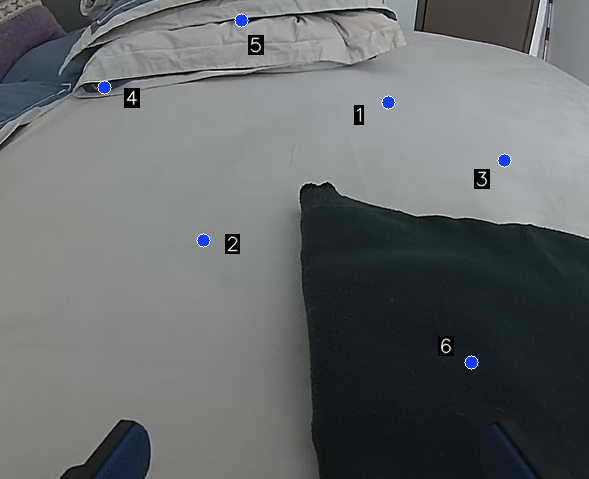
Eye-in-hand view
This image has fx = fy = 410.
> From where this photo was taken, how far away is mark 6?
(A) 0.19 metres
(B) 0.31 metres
(A)
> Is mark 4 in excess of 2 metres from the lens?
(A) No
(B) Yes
(A)
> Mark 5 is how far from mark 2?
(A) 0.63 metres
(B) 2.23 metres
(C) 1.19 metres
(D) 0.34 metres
(A)
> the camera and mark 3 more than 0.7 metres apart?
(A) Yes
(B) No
(B)
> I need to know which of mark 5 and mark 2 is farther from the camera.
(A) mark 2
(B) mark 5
(B)
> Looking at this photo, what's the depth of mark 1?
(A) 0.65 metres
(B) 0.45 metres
(A)
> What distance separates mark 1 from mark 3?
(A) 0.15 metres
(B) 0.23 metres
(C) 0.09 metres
(B)
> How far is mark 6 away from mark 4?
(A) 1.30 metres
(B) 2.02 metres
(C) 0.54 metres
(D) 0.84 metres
(D)
